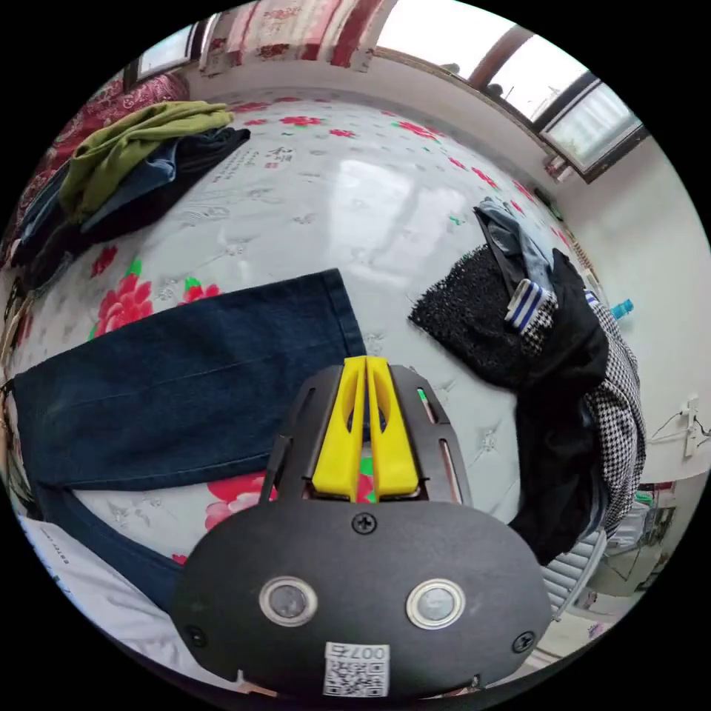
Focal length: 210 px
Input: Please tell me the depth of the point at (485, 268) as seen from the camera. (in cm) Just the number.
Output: 34.1
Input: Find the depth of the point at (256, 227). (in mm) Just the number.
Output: 260
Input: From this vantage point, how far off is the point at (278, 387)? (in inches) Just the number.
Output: 8.6
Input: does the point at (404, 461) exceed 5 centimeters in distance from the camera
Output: yep
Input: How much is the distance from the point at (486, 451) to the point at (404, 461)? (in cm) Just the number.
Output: 28.4
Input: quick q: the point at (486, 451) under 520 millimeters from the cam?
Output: yep
